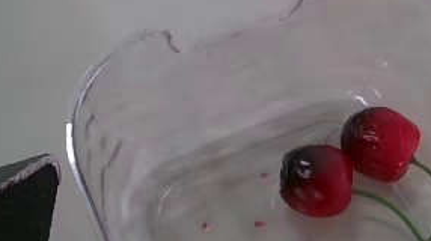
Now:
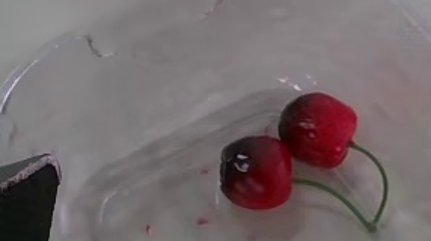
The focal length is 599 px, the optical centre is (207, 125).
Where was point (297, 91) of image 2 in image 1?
[363, 104]
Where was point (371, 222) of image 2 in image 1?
[427, 239]
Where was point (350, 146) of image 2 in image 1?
[411, 162]
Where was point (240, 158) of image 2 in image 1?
[302, 164]
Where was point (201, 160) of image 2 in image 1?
[261, 163]
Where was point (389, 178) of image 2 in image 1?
out of view
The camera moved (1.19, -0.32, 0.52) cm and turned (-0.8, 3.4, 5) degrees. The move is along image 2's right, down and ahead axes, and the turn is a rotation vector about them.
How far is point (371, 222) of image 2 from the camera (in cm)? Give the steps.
In image 1: (427, 239)
Lens distortion: small
Without the rotation = (427, 239) rotated by (0.8, -3.4, -5) degrees = (396, 211)
Shift in x = 396 - 371 = 25 px
Pixels from centre = 396 - 207 = 189 px
Depth = (focal length * move right - pixels from centre * move ahead) / shift = (599 * 1.19 - 189 * 0.52) / 25 = (712.81 - 98.28) / 25 = 614.53 / 25 = 24.6 cm
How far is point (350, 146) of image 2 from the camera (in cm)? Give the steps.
In image 1: (411, 162)
Lens distortion: small
Without the rotation = (411, 162) rotated by (0.8, -3.4, -5) degrees = (374, 137)
Shift in x = 374 - 350 = 24 px
Pixels from centre = 374 - 207 = 167 px
Depth = (focal length * move right - pixels from centre * move ahead) / shift = (599 * 1.19 - 167 * 0.52) / 24 = (712.81 - 86.84) / 24 = 625.97 / 24 = 26.1 cm
